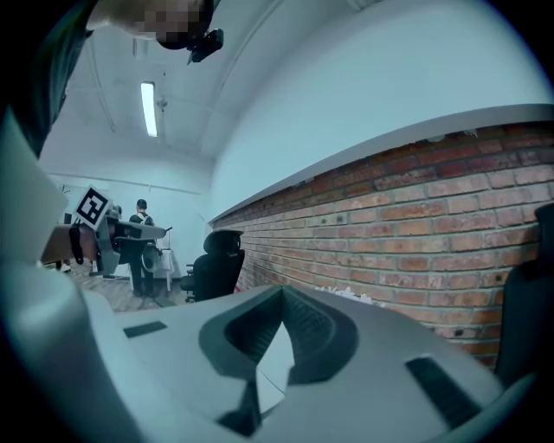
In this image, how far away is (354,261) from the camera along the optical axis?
0.476 meters

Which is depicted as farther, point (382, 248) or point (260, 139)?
point (260, 139)

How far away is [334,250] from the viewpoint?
0.556m

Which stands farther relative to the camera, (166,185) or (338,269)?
(166,185)

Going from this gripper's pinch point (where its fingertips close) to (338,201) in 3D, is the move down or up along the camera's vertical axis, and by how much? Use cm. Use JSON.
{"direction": "up", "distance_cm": 14.0}

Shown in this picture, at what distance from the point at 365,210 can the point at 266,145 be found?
2.643 ft

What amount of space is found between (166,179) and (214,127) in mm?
1674

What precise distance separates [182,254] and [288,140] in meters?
3.139

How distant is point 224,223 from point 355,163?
200.7 centimetres

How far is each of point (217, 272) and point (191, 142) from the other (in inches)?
129.08

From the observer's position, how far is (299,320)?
79 millimetres

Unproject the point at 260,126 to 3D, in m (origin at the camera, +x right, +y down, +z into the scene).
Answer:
(-0.164, -0.847, 1.034)

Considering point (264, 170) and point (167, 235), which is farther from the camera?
point (167, 235)

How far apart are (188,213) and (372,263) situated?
3.378 meters

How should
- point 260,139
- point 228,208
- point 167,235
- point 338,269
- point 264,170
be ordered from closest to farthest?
point 338,269 → point 264,170 → point 260,139 → point 228,208 → point 167,235

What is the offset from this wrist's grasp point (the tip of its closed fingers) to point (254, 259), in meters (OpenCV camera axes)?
(-0.217, 0.298, 1.026)

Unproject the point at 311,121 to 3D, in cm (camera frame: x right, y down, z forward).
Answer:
(16.0, -49.3, 55.4)

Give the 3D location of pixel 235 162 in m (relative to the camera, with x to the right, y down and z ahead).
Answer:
(-0.522, -0.699, 1.463)

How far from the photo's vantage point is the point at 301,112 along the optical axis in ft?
2.022

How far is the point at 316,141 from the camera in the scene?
0.519m

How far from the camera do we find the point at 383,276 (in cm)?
37.9

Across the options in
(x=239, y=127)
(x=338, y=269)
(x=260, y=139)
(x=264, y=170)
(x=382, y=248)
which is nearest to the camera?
(x=382, y=248)

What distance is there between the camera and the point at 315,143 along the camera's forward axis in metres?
0.522

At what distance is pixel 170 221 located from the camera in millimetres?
2444

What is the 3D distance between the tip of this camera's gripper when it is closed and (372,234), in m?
0.488

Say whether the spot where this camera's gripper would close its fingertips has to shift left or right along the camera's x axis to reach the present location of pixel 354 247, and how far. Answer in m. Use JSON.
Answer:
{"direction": "right", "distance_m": 0.315}

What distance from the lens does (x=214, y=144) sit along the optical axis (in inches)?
101.60
